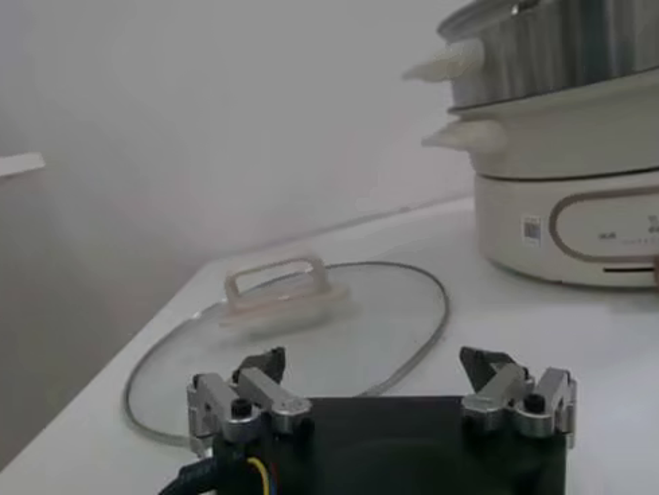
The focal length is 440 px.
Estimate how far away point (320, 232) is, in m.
0.739
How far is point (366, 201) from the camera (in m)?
0.726
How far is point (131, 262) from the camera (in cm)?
76.5
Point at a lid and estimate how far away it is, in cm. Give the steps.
Pixel: (357, 330)
Edges: (135, 370), (446, 301)
Apparent span = √((446 - 135)² + (370 - 301)²) = 319 px
Physical span ≈ 29.1 cm
Distance from the camera = focal length × physical span / apparent span = 440 × 29.1 / 319 = 40.1 cm
